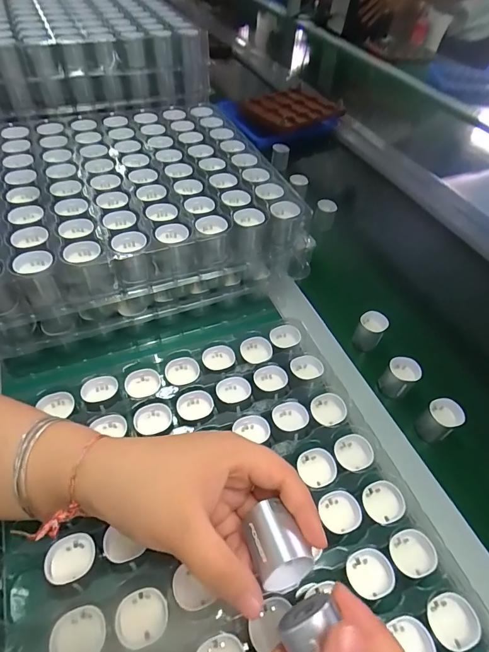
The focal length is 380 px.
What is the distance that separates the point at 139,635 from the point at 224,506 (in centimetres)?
9.2

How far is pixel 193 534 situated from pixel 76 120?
0.504 meters

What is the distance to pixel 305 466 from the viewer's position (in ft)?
0.995

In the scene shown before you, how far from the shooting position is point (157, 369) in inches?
13.62

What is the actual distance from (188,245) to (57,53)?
373 millimetres

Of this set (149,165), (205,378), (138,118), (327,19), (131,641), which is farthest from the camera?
(327,19)

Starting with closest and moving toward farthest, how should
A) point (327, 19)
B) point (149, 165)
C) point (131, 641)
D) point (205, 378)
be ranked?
point (131, 641) → point (205, 378) → point (149, 165) → point (327, 19)

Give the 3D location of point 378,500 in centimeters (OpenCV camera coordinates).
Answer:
(10.3, 13.4, 28.9)

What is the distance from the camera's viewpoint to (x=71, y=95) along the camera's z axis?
52.4 cm

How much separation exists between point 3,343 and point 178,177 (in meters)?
0.241

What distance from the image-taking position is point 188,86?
569mm

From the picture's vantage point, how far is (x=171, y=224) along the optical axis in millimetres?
358

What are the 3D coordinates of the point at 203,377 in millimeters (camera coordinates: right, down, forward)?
(-36, 46, 337)

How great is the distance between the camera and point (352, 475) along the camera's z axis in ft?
0.949

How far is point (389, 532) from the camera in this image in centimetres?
26.8

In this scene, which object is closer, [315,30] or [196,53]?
[196,53]

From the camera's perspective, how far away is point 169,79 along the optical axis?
547mm

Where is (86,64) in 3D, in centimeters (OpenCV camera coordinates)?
(-20.4, -33.8, 48.7)

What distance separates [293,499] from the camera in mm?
215

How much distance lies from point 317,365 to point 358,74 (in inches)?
52.53

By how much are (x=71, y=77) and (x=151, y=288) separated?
1.149 feet

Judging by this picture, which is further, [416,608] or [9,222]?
[9,222]

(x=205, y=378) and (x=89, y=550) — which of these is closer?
(x=89, y=550)
